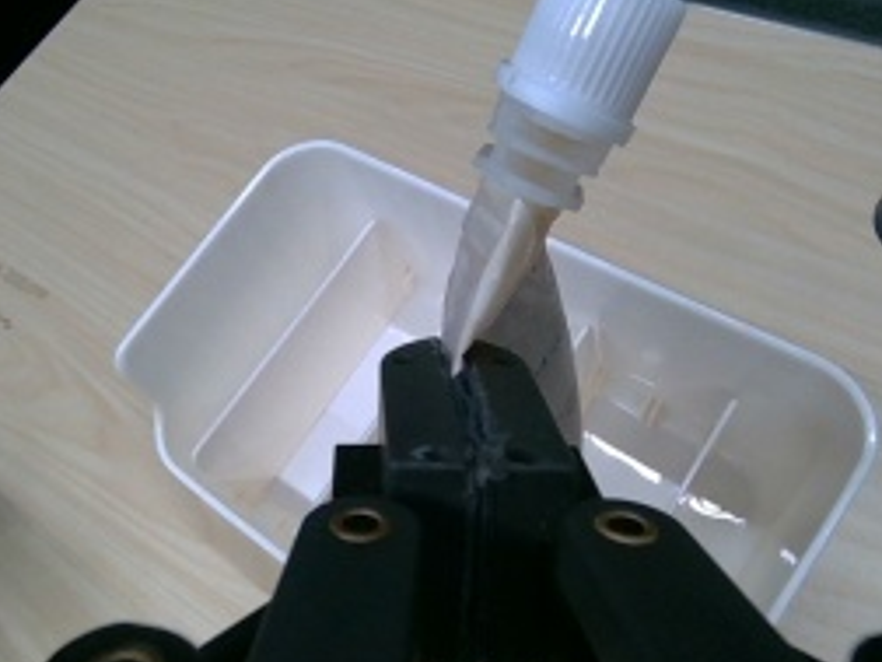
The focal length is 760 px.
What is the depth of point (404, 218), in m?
0.314
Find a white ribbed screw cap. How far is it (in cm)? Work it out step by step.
Location: (603, 19)
Endpoints: (530, 19), (652, 80)
Apparent size = sqrt((652 - 530)**2 + (80 - 19)**2) = 136 px
Actual size ~ 1.6 cm
Distance from the camera = focal length * actual size / apparent size = 760 * 1.6 / 136 = 8.9 cm
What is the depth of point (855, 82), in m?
0.356
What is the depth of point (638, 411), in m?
0.310
